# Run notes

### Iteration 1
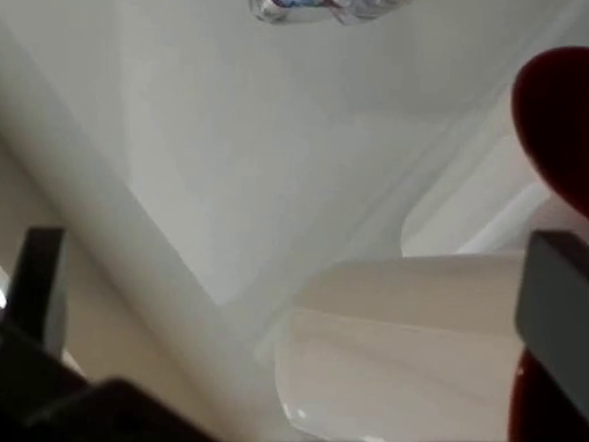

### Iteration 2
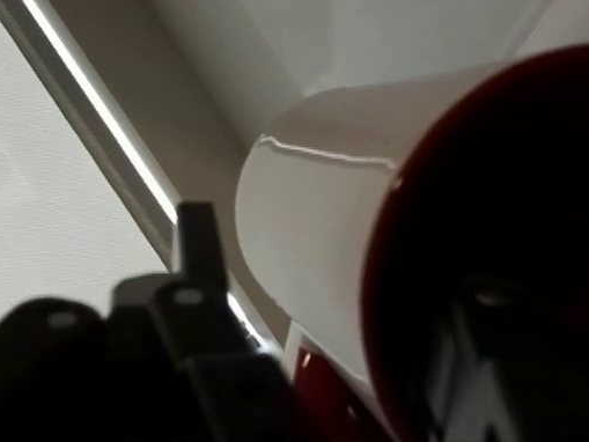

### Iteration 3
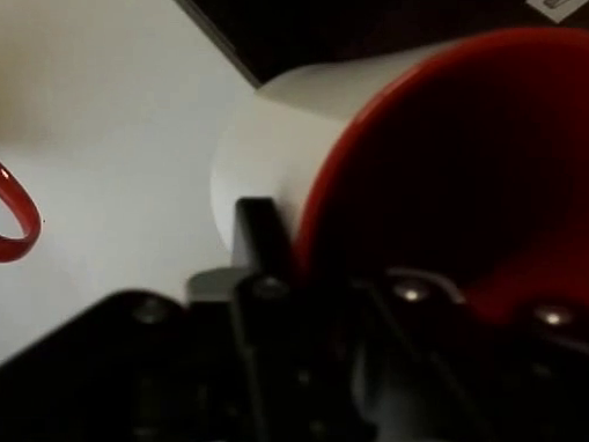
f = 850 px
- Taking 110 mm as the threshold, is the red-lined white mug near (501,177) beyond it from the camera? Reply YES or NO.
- YES.
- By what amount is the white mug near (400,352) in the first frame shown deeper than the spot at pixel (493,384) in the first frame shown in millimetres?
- Looks like 33 mm.
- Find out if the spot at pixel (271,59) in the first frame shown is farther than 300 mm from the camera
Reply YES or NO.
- YES.
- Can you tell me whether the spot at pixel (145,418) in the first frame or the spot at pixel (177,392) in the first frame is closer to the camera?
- It's the spot at pixel (145,418) in the first frame.
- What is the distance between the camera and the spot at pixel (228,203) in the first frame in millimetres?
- It's 814 mm away.
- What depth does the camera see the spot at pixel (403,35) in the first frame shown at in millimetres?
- Somewhere near 552 mm.
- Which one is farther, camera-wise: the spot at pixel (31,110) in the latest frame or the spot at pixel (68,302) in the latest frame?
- The spot at pixel (68,302) in the latest frame, by depth.
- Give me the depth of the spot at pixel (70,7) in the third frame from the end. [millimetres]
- 763 mm from the camera.
